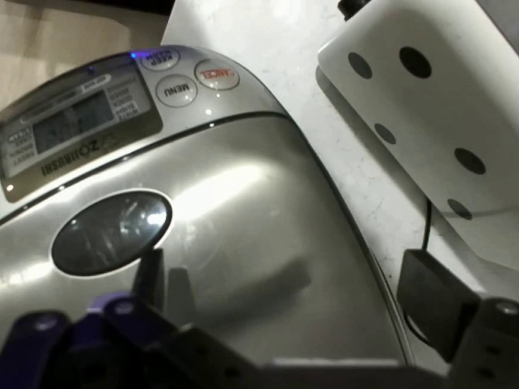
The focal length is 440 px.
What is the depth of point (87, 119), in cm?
21.8
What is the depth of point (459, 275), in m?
0.423
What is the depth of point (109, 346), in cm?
11.1
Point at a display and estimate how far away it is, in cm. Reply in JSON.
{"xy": [79, 118], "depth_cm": 22.0}
